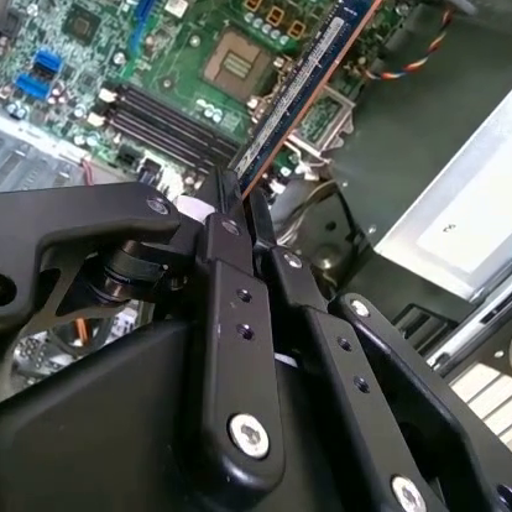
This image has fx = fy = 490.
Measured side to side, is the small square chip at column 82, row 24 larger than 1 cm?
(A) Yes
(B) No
A

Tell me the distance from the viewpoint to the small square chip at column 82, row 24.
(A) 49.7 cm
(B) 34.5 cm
B

